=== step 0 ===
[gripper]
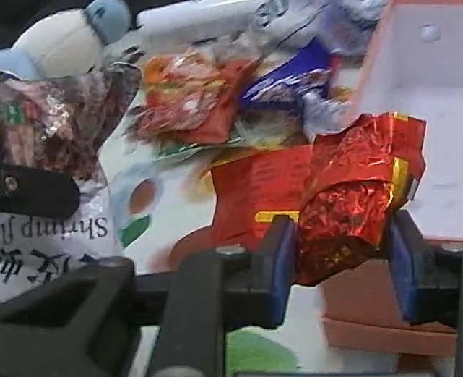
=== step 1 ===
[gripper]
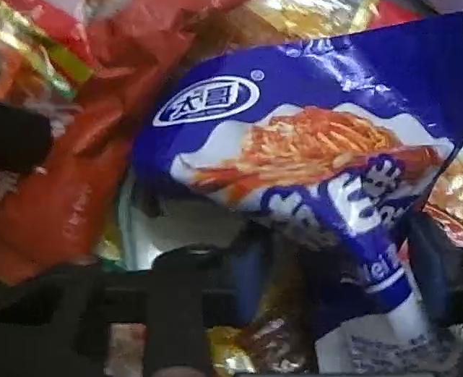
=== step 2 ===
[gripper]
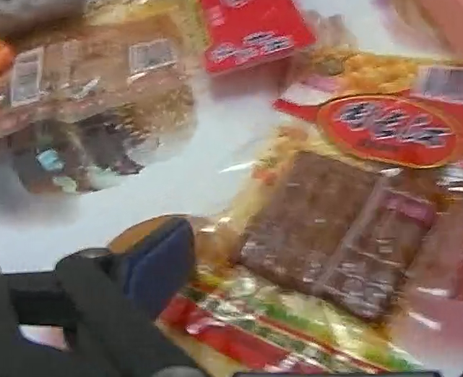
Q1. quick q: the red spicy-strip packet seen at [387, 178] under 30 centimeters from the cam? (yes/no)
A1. yes

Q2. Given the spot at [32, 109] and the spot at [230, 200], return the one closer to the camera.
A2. the spot at [230, 200]

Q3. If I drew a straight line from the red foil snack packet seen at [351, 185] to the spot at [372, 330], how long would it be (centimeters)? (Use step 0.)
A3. ~21.8 centimeters

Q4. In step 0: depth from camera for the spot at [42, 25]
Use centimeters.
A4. ~64.3 centimeters

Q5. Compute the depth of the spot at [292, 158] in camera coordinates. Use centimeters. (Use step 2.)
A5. ~19.9 centimeters

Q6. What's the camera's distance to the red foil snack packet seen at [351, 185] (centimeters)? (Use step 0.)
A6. ~13.9 centimeters

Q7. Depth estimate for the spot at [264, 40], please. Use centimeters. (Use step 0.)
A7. ~67.6 centimeters

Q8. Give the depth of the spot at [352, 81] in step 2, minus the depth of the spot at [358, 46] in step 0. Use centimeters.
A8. -39.0 centimeters

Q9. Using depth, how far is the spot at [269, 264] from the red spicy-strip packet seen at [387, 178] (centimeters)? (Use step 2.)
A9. ~5.4 centimeters

